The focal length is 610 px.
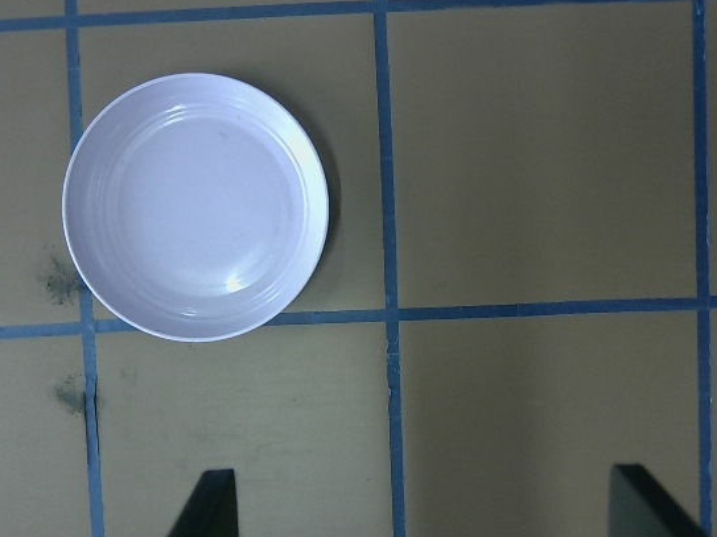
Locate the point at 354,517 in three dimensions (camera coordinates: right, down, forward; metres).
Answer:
(-0.003, 0.197, 0.485)

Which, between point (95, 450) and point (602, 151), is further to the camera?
point (95, 450)

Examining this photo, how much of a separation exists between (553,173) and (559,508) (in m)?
0.262

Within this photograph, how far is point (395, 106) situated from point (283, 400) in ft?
0.805

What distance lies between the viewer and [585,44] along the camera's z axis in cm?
45.8

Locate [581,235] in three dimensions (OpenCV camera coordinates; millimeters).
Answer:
(172, -25, 465)

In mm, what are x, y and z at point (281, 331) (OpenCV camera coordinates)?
(-60, 50, 481)

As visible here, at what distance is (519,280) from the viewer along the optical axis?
47.0 centimetres

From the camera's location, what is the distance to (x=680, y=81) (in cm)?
45.6

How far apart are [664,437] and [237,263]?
1.178 ft

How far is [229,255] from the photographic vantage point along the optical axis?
0.478m

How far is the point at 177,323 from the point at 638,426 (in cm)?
36.4

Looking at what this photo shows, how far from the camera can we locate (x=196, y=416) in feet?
1.598

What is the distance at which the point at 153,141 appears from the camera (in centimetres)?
47.3

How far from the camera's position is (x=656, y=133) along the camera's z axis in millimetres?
459

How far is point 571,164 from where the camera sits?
0.463 metres

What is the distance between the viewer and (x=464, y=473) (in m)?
0.479

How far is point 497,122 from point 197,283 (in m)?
0.263

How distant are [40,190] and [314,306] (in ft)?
0.769
